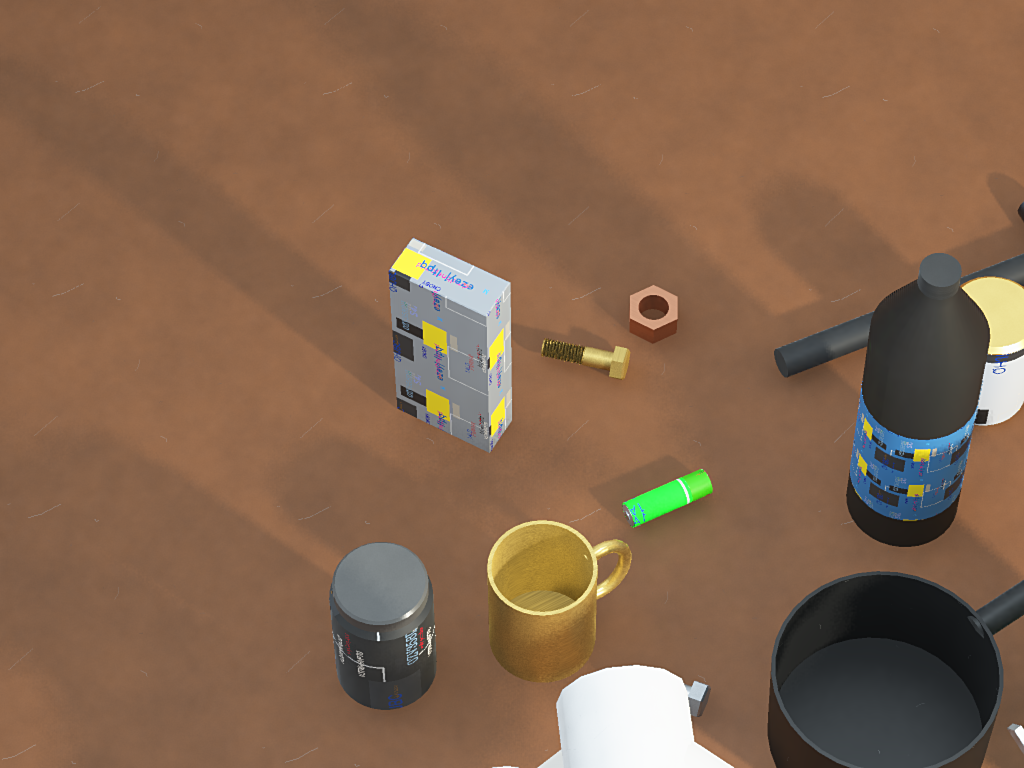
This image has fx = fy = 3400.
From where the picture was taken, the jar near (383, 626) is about 2.5 metres away.
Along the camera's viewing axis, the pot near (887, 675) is 2.6 metres out.
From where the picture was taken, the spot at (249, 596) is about 2.6 metres away.
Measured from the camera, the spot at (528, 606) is 2.6 metres away.
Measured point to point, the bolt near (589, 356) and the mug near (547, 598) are 0.2 metres apart.
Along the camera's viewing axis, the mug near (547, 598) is 2.6 metres out.
